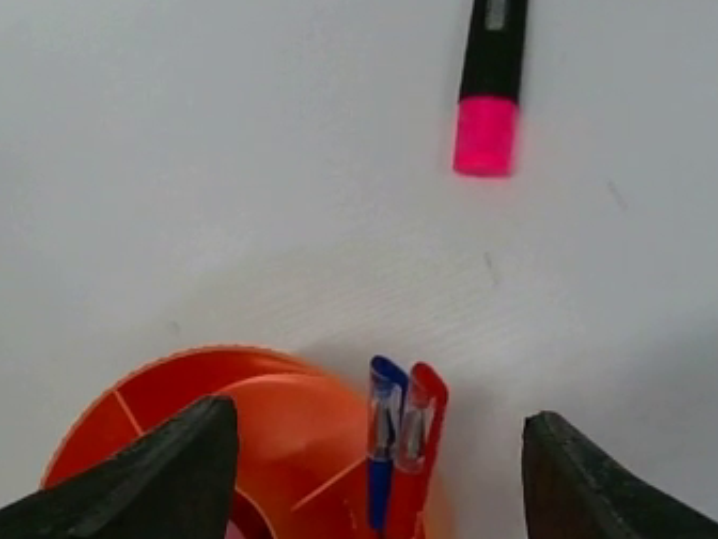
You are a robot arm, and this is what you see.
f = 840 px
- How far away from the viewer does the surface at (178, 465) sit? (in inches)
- approximately 4.6 in
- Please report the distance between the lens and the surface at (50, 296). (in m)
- approximately 0.428 m
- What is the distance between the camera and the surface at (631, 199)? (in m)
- approximately 0.370 m
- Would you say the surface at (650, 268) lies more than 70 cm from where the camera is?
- no
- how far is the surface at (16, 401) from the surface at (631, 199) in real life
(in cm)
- approximately 31.0 cm
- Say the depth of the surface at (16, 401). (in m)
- approximately 0.421 m
